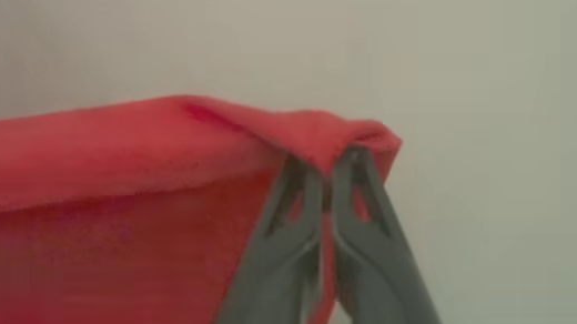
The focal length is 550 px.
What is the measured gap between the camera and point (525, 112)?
284 mm

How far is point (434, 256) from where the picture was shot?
347 mm

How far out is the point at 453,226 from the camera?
1.089 ft

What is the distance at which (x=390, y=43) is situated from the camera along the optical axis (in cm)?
28.3

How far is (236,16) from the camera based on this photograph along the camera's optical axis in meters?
0.295

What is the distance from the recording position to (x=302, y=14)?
286 millimetres

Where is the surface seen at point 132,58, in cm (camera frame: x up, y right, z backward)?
(6.2, -9.0, -32.3)

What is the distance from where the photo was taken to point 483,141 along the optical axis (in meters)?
0.298

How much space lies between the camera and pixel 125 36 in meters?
0.316

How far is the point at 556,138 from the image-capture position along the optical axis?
28.7cm

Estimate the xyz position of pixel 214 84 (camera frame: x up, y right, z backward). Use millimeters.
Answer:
(46, -43, -319)

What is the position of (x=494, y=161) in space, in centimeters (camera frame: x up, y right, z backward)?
(0.1, 12.0, -30.3)
